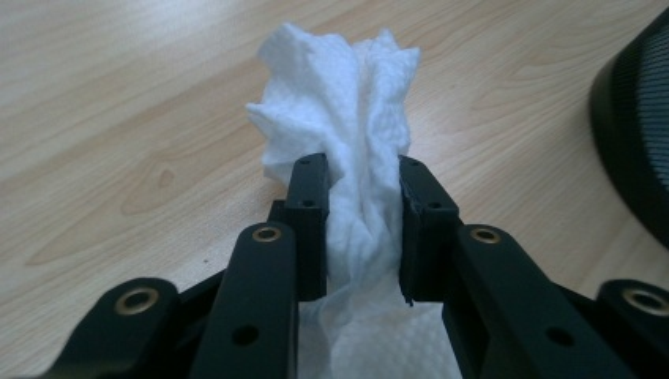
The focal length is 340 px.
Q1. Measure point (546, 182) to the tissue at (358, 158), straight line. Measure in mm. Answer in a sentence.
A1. The actual distance between point (546, 182) and the tissue at (358, 158) is close to 140mm.

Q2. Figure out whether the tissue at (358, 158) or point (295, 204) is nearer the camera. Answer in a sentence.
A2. Looking at point (295, 204) and the tissue at (358, 158), what sits nearer the lens is point (295, 204).

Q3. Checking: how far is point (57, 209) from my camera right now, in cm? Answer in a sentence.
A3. In camera coordinates, point (57, 209) has a depth of 15.1cm.

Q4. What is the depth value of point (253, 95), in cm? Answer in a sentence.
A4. The estimated depth of point (253, 95) from the camera is 18.7cm.

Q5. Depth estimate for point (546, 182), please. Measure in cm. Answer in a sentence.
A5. The camera sees point (546, 182) at a depth of 19.0cm.

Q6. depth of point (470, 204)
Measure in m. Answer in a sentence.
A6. Point (470, 204) sits 0.179m from the camera.

